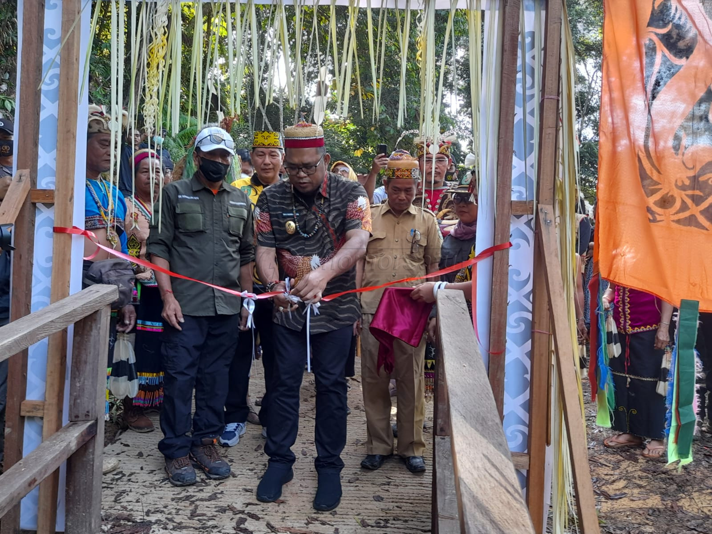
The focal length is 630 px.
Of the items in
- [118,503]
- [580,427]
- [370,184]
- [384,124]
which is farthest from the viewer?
[384,124]

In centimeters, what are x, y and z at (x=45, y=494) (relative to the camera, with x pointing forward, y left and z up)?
(271, 134, -98)

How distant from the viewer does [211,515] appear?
117 inches

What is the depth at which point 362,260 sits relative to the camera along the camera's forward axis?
4125mm

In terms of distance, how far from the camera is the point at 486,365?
2.85 meters

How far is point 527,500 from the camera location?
8.96 ft

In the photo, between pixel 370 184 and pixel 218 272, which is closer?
pixel 218 272

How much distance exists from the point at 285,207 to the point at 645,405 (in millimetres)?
2761

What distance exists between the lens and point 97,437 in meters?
2.73

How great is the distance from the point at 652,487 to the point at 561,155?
2234 mm

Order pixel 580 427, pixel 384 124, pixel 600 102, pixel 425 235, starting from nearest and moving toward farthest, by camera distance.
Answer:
1. pixel 580 427
2. pixel 600 102
3. pixel 425 235
4. pixel 384 124

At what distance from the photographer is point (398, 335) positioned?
3.12 metres

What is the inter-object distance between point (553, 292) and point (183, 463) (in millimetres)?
2106

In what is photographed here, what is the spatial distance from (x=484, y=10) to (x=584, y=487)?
1.98 meters

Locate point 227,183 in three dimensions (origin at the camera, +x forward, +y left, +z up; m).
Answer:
(3.78, 0.77, 0.50)

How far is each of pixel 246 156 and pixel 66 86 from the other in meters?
3.80

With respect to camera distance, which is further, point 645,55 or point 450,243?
point 450,243

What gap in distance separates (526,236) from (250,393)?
302 cm

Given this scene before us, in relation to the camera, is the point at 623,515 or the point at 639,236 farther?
the point at 623,515

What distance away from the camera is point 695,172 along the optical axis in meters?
2.45

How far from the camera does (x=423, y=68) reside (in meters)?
2.63

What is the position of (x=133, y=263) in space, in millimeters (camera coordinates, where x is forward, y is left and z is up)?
(3672, 1302, 22)

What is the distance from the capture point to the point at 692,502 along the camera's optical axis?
356 centimetres
